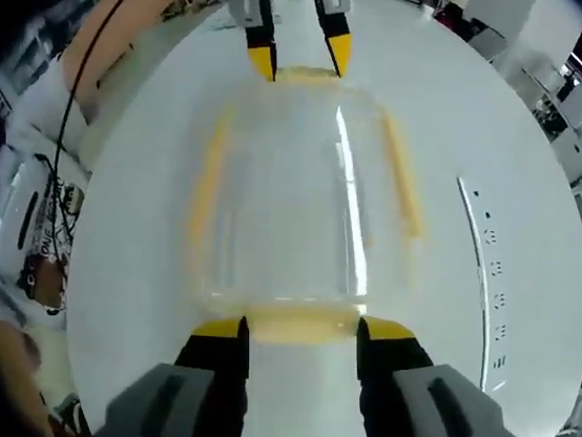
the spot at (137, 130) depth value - 0.288 meters
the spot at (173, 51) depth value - 0.416 meters
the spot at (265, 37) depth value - 0.148 meters
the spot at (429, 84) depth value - 0.323 meters
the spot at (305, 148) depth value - 0.252 meters
